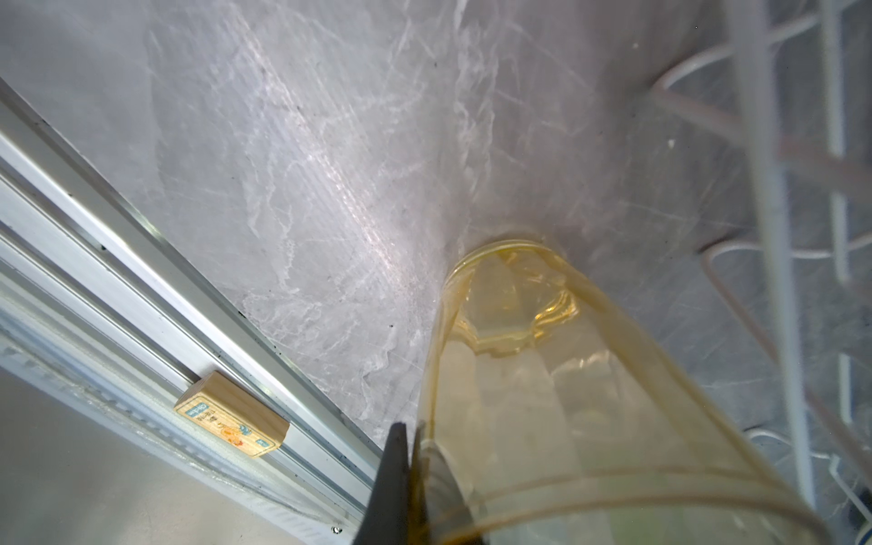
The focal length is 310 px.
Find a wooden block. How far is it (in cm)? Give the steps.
Position in the image: (216, 403)
Edge pixels: (190, 387), (281, 442)
Apparent span = √((281 − 190)² + (442 − 387)²) = 106 px
Physical span ≈ 6.2 cm
Distance = focal length × physical span / apparent span = 310 × 6.2 / 106 = 18.1 cm
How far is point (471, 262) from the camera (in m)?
0.139
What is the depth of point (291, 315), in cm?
15.7
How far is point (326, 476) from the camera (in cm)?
24.1
